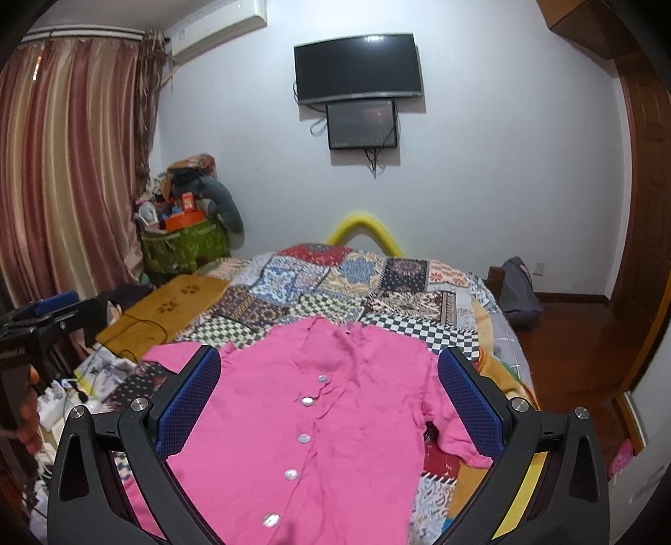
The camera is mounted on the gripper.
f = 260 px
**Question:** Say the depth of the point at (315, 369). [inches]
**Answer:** It's roughly 15.5 in from the lens.

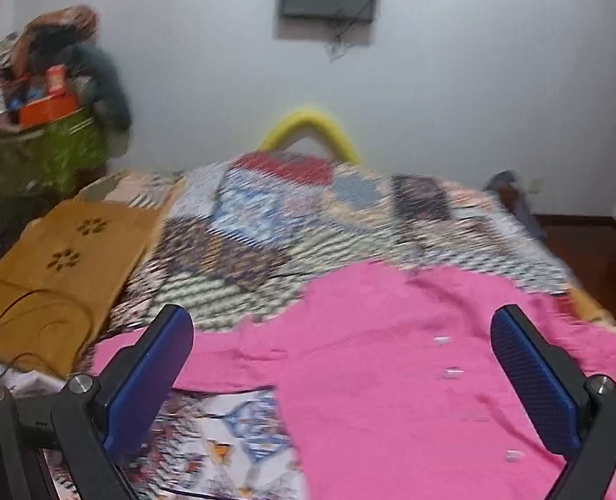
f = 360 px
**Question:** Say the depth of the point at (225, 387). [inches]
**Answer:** It's roughly 15.0 in from the lens.

